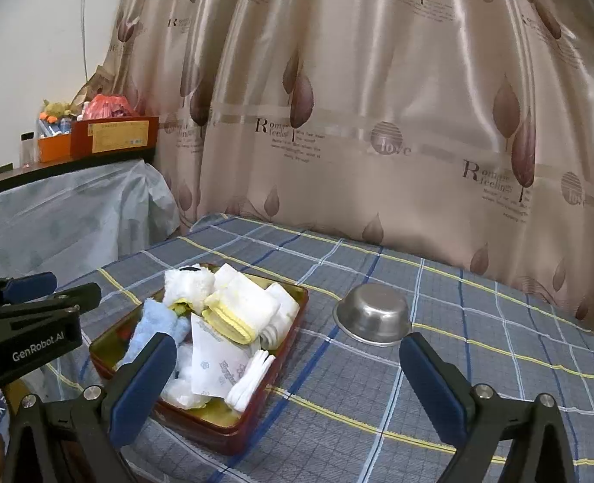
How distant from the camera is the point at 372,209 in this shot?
24.10 inches

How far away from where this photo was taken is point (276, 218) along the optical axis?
751 millimetres

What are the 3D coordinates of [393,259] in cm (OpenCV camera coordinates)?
(22.5, 4.0, 59.7)

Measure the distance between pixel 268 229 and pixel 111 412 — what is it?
26.06 inches

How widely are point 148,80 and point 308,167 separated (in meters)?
0.808

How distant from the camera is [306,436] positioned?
0.655 ft

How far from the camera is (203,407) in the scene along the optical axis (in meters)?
0.215

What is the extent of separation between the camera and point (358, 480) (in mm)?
155

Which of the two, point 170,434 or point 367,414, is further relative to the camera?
point 367,414

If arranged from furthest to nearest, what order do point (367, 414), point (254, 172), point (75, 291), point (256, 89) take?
point (254, 172)
point (256, 89)
point (367, 414)
point (75, 291)

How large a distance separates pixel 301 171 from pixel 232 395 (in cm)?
56.3

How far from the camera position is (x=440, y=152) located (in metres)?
0.520

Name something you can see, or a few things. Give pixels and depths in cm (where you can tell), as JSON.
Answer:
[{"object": "plaid tablecloth", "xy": [376, 396], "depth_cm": 25.1}, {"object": "red tin", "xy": [203, 418]}]

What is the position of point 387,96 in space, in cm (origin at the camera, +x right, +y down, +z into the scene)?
(20.8, -33.2, 52.2)

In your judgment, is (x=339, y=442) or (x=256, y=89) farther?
(x=256, y=89)

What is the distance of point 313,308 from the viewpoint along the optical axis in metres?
0.406

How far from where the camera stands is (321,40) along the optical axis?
52.7 cm

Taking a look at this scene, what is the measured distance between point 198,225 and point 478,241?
0.749 metres
